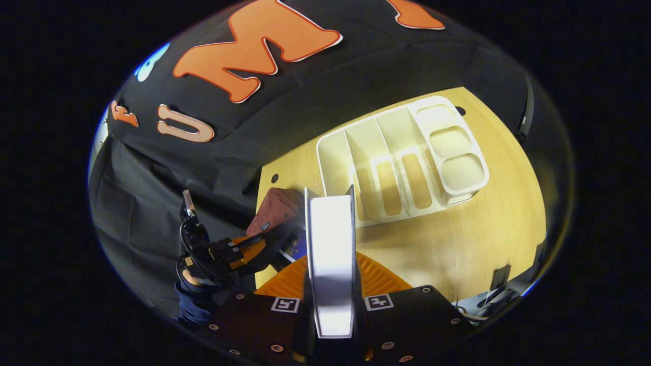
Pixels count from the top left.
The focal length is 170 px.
### Distance from the bookshelf seen at (402, 157) to the book seen at (330, 264)?
44.3 centimeters

### Distance from the schoolbag seen at (272, 208) to pixel (357, 152)?
37.1 centimeters

### Distance from pixel (323, 289) to pixel (425, 171)?
42.7 centimeters

